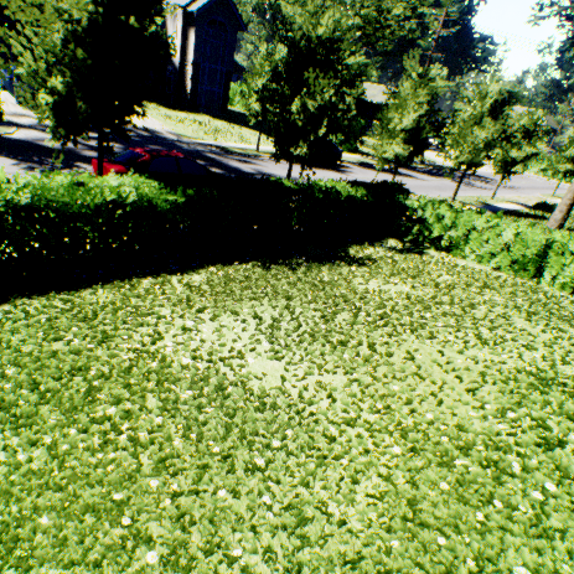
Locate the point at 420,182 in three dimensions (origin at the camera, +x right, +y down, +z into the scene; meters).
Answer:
(10.44, -7.99, 32.30)

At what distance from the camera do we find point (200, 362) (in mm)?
5511

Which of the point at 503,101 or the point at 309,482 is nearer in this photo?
the point at 309,482

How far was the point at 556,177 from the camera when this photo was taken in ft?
231

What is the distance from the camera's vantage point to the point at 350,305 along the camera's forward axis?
8203 millimetres

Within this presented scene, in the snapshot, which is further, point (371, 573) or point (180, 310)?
point (180, 310)

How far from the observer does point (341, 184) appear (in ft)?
45.5

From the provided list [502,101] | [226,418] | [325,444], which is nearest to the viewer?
[325,444]

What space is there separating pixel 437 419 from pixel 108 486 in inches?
149

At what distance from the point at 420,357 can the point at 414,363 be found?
1.26ft

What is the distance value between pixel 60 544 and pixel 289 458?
7.24 feet

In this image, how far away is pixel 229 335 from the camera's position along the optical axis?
21.2ft

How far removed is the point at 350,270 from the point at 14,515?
8791mm

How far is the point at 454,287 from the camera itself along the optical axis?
10497 millimetres

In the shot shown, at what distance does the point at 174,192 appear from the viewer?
9.10 metres

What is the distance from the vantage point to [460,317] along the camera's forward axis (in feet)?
27.7

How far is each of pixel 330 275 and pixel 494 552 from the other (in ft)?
23.9

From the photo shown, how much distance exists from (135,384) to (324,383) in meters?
2.46

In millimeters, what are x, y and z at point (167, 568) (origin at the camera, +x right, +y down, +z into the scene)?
(-915, 2168, 2848)

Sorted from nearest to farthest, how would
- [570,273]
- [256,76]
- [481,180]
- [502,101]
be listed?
[570,273]
[502,101]
[256,76]
[481,180]

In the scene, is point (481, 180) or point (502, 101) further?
point (481, 180)

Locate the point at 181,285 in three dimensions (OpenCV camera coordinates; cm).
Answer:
(-220, 1, 819)

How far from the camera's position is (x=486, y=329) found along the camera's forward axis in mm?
8061
